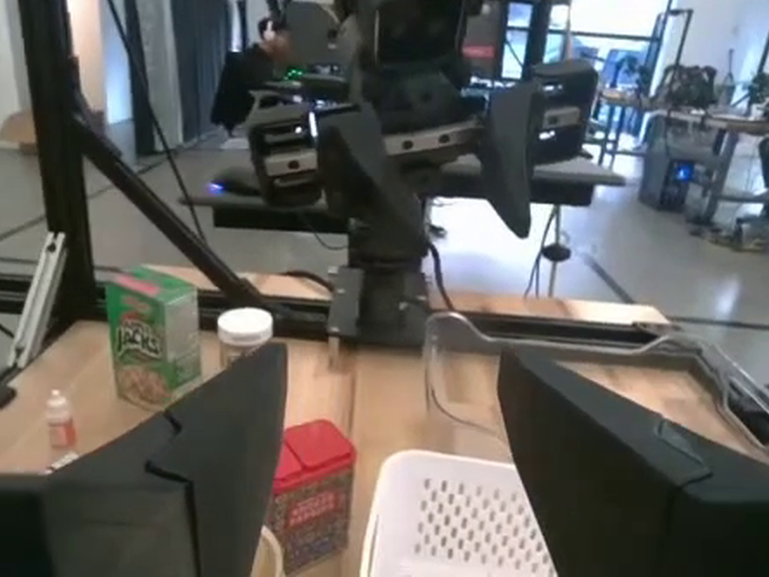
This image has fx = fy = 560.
- gripper has to go right for the green box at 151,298? Reply YES or NO.
- NO
- Where's the white-lidded jar at 246,323 relative to the claw, left or right? Answer in a sentence.
- Measured against the claw, the white-lidded jar at 246,323 lies left.
- tcp to the tiny bottle at 57,412 along the approach axis, how far
Answer in a sentence.
- Only counting the approach direction, the tiny bottle at 57,412 is forward of the fingertip plane by 0.285m.
- how much to move the arm left or right and up or down so it lines up with the tiny bottle at 57,412
Answer in a sentence.
- Lining up the fingers on the tiny bottle at 57,412 means moving them 0.248m left and 0.211m down.
- Tell me how the hand must move, in its own frame, to be at the white basket at 453,527. Answer in a sentence.
- I can touch the white basket at 453,527 with my fingertips by moving 0.056m right, 0.233m down and 0.189m forward.
- What's the depth to the green box? Answer in a sentence.
- Seen from the camera, the green box lies at a depth of 0.467m.
